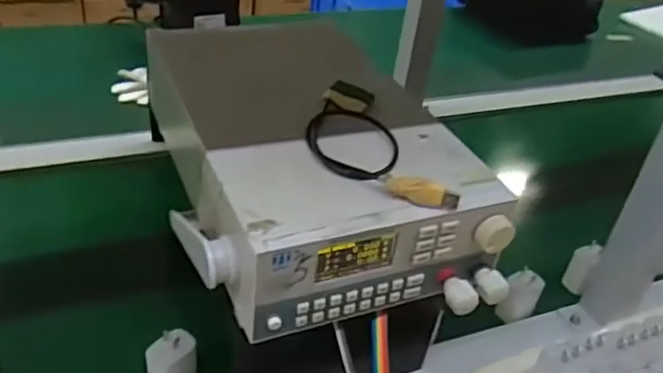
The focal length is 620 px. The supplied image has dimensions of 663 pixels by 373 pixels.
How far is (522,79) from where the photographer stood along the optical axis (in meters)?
1.381

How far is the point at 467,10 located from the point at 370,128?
985mm

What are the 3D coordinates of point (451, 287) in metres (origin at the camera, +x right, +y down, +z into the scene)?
(0.092, 0.077, 0.473)

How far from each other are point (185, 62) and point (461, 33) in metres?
0.925

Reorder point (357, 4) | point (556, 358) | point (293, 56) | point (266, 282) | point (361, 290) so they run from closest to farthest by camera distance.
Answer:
1. point (266, 282)
2. point (361, 290)
3. point (556, 358)
4. point (293, 56)
5. point (357, 4)

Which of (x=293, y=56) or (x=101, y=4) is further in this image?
(x=101, y=4)

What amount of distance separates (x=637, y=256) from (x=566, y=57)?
84.2cm

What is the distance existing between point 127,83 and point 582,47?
3.063ft

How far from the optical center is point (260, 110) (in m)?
0.692

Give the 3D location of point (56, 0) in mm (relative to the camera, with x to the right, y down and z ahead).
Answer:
(-917, -620, 2064)

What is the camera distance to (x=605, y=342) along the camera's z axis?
1.793 feet

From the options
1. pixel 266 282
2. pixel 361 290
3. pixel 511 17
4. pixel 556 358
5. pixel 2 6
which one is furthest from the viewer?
pixel 2 6

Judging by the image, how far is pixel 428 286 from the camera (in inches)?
19.44

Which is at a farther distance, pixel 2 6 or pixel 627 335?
pixel 2 6

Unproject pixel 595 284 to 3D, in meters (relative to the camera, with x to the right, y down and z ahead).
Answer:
(0.271, 0.100, 0.635)

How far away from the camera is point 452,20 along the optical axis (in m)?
1.439

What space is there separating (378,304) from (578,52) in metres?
1.045

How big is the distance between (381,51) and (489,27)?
1.565 feet

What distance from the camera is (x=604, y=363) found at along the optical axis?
0.537 meters

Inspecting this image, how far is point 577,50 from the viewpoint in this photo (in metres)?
1.321

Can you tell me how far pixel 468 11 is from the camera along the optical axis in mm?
1410

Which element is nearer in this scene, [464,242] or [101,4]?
[464,242]

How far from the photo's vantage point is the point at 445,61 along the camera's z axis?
1.476 m
